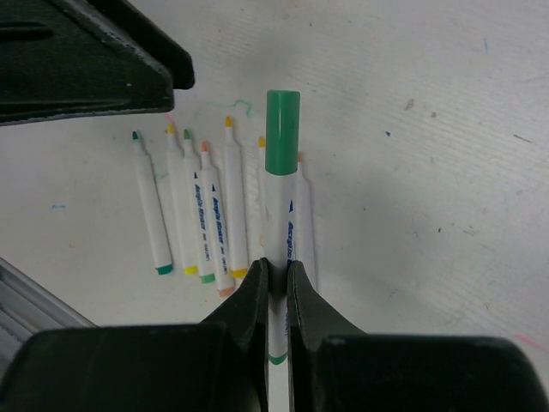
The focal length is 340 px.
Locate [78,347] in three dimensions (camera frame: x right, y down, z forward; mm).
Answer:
(-20, 13, 33)

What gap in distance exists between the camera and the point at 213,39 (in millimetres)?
232

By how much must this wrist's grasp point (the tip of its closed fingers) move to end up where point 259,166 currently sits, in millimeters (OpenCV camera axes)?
(-14, -49, 82)

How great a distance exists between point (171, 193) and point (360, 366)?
24.2 cm

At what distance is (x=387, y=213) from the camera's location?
21.1 cm

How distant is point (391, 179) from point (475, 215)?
0.052m

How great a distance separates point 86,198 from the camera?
0.285 meters

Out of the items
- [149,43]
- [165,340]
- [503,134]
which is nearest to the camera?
[165,340]

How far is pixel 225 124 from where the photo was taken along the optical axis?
0.775 feet

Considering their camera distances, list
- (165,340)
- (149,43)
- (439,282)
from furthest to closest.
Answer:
(439,282) → (149,43) → (165,340)

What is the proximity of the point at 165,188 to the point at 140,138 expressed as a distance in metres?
0.043

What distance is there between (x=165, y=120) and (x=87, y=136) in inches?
3.06

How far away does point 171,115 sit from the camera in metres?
0.249

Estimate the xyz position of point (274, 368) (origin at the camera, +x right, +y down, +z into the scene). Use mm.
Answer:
(-5, 116, 249)

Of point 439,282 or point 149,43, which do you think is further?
point 439,282

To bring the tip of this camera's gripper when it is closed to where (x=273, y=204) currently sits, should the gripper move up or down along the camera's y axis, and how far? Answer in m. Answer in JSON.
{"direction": "up", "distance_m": 0.020}

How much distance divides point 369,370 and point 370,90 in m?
0.200

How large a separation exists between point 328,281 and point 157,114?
0.576 ft

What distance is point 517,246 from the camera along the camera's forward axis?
191 millimetres

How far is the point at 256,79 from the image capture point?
226 mm

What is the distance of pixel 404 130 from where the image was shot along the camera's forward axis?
0.202m

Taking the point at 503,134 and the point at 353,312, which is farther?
the point at 353,312

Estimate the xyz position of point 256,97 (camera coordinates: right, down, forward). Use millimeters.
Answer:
(-17, -77, 227)

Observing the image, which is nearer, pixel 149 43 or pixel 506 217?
pixel 149 43

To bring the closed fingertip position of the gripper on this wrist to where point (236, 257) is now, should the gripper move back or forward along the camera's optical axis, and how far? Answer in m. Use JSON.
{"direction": "forward", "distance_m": 0.090}

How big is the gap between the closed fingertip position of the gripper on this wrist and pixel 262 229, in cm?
8.9

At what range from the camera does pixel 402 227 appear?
0.687ft
